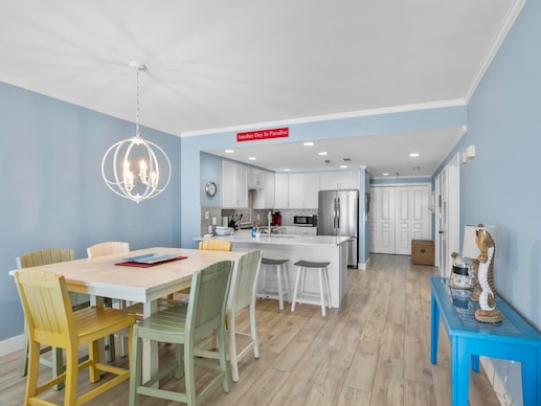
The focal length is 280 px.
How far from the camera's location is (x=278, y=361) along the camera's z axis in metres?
2.49

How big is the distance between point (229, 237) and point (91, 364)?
8.11 ft

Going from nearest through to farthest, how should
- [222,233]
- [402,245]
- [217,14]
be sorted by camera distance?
[217,14] < [222,233] < [402,245]

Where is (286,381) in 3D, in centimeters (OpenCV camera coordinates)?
(13, 138, 219)

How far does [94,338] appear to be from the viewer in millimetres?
1874

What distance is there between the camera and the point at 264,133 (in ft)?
13.4

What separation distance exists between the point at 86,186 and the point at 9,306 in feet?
4.48

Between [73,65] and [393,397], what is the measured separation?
3665 millimetres

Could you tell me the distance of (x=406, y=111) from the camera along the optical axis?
322cm

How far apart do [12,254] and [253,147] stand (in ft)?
9.72

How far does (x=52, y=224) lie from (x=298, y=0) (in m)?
3.25

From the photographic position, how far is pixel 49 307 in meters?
1.77

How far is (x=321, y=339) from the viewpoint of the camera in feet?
9.46

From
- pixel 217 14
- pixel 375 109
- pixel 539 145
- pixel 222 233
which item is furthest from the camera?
pixel 222 233

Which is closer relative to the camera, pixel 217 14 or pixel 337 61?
pixel 217 14

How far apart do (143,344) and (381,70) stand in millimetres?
2819

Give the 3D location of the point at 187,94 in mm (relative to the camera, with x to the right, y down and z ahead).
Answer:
(-861, -1155, 3135)

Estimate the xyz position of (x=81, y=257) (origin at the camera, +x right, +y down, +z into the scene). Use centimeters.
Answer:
(-217, 64, 351)

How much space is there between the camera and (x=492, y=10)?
1.64 metres

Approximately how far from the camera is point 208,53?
231 cm

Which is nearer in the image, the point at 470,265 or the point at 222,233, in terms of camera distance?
the point at 470,265

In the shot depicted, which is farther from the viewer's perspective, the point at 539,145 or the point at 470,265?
the point at 470,265

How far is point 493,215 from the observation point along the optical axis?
202cm
